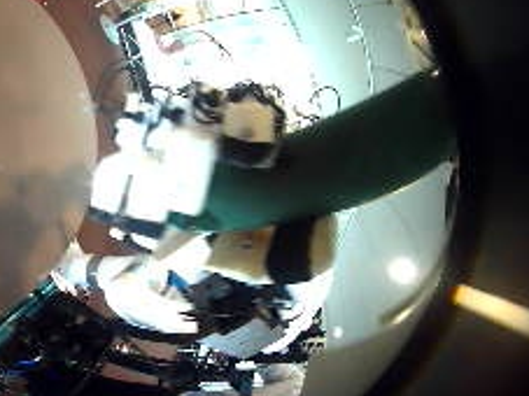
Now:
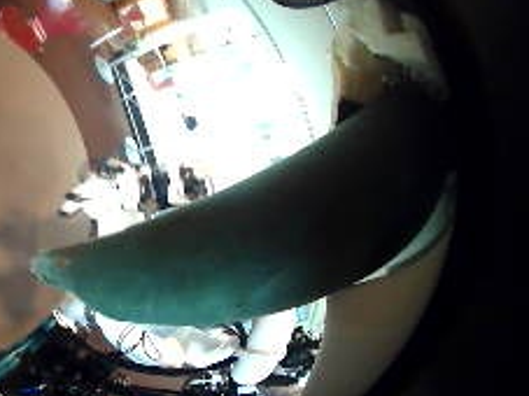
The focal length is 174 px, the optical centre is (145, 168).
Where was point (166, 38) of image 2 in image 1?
[177, 2]
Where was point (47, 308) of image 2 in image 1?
[45, 270]
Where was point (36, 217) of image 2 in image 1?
[35, 168]
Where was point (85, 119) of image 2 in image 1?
[88, 79]
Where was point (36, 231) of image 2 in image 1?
[34, 184]
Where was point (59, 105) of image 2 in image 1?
[64, 52]
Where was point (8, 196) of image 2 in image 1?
[4, 143]
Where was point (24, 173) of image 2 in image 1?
[23, 119]
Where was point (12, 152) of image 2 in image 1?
[11, 96]
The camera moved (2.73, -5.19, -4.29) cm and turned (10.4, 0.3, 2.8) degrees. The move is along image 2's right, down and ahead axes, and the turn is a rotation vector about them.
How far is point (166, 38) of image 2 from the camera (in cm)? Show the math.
In image 1: (177, 2)
Lens distortion: too large to triangulate
Depth ≈ 396.4 cm
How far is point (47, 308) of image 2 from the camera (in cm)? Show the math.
In image 1: (45, 270)
Lens distortion: too large to triangulate
Depth ≈ 33.6 cm
